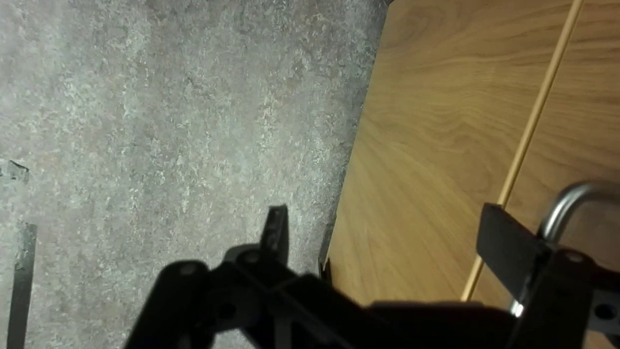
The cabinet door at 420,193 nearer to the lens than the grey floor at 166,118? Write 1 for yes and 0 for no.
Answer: 1
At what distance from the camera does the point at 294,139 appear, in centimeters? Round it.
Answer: 91 cm
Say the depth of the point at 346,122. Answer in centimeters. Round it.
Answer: 89 cm
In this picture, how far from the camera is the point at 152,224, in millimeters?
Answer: 973 mm
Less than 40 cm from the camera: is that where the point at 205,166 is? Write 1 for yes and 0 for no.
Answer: 0
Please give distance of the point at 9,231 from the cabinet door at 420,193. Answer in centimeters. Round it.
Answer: 111 cm
